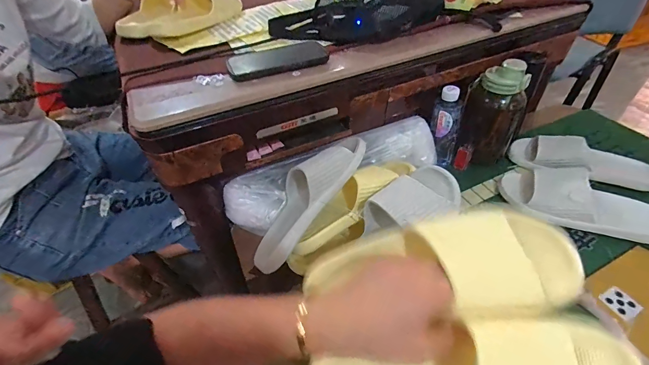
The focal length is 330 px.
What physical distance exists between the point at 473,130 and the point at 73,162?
0.859 metres

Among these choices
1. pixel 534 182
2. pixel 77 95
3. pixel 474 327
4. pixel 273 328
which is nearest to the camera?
pixel 474 327

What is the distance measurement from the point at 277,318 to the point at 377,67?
44.7cm

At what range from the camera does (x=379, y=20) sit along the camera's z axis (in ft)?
2.029

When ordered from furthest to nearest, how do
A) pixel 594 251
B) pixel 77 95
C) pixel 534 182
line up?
1. pixel 77 95
2. pixel 534 182
3. pixel 594 251

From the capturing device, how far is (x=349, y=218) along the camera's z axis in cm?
53.6

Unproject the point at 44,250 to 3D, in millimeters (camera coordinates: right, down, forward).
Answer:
(-511, 123, 596)

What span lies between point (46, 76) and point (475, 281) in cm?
173.8

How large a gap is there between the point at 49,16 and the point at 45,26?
0.027 m

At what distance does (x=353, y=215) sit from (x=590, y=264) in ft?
1.355

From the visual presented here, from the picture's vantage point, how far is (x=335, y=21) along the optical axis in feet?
2.045

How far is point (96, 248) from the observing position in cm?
61.9

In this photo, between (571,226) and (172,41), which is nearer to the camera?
(571,226)

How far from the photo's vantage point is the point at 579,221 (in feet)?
1.910

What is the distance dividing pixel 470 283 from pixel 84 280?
877 mm

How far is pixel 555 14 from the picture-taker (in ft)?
2.292

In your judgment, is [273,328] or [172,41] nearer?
[273,328]

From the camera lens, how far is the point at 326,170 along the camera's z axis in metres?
0.525

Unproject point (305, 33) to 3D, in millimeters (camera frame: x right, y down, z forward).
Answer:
(-38, -296, 650)

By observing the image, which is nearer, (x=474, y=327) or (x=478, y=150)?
(x=474, y=327)

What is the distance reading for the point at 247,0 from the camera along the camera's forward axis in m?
0.845

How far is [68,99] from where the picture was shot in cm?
121.2

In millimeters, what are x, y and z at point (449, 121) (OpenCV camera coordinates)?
(255, -123, 663)
